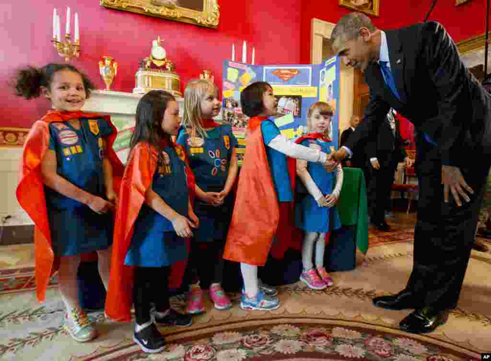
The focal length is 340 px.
Q: How much larger is the depth of pixel <340, 248> than that of the gold sneaker seen at <79, 325> (metres)? Just the number.
A: 0.85
Q: How much larger is the depth of pixel <299, 220> than that of the blue sneaker seen at <259, 302> (metres)? Just the number.
A: 0.33
Q: Check whether the distance from the camera to the black dress shoe seen at <424, 320> is below 1.3 meters.
A: No
Q: Which has the lower depth value, pixel <37, 180> or pixel <257, 225>?
A: pixel <37, 180>
